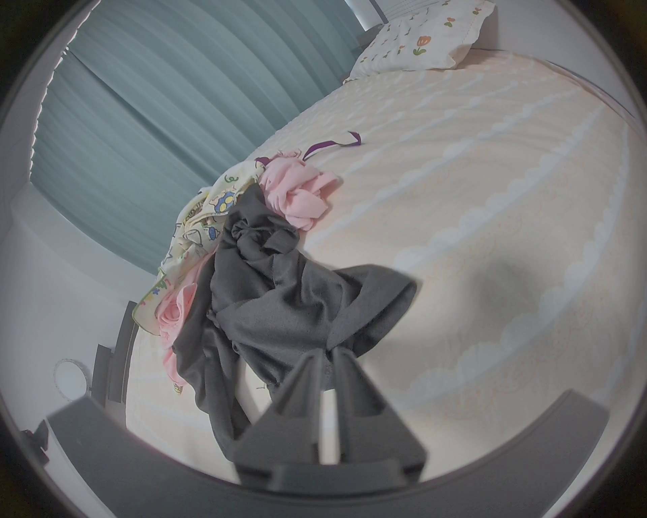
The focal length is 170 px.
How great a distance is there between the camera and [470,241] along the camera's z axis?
96 mm

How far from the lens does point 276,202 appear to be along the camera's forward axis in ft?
0.60

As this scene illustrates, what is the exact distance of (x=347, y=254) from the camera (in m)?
0.15

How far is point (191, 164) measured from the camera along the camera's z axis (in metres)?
1.07

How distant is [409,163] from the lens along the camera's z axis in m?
0.16

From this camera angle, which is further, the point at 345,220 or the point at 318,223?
the point at 318,223

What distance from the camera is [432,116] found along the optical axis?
0.591 feet

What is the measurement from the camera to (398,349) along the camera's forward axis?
9.3 cm

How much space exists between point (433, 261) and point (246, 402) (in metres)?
0.20

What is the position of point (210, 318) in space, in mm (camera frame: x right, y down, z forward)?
(-122, 65, 164)

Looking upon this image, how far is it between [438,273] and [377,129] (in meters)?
0.26

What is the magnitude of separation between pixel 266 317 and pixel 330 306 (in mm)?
47

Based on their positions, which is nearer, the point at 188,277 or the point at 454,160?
the point at 454,160

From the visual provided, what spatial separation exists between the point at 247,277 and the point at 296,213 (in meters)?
0.08

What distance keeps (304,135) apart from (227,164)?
108.3 centimetres

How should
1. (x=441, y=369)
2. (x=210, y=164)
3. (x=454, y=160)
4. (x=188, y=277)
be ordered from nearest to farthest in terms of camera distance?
(x=441, y=369), (x=454, y=160), (x=188, y=277), (x=210, y=164)

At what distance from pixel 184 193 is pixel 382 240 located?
171.7cm

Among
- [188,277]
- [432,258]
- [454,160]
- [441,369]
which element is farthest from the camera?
[188,277]

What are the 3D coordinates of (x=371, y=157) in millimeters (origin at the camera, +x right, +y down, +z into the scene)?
(63, -131, 203)

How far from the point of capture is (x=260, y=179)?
0.20 meters

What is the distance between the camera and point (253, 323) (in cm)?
12.0

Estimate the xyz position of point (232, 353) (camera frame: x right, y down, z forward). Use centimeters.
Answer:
(-9.2, 9.5, 15.1)

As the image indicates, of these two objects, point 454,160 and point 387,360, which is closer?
point 387,360
